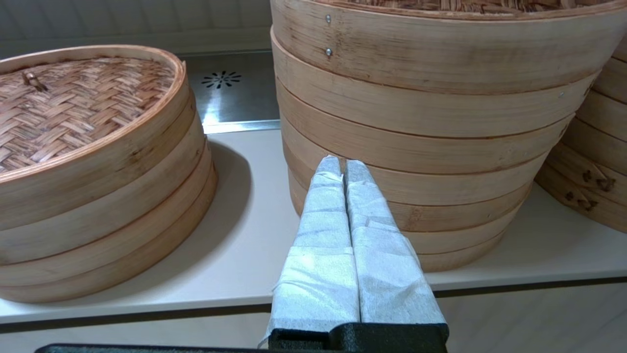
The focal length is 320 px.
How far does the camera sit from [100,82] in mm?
317

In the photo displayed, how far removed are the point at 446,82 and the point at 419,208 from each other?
0.345ft

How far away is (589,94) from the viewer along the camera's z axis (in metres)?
0.314

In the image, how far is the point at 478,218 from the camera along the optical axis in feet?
0.871

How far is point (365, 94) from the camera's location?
0.204m

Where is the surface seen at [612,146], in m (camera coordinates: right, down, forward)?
(0.293, -0.034, 0.309)

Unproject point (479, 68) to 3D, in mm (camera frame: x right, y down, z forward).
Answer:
(91, -62, 174)

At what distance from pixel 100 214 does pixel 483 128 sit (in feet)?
0.959

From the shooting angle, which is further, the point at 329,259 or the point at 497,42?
the point at 497,42

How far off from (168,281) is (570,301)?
0.420 meters

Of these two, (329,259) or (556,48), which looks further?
(556,48)

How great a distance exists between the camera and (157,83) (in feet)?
1.073

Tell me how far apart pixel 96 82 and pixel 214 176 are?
0.156 m

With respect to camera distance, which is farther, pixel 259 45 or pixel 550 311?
pixel 259 45

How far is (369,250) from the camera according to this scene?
0.280 ft

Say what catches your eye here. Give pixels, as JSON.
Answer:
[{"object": "lid", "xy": [466, 4]}]

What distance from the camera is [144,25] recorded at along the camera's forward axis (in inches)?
30.25

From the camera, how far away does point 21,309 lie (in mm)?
287
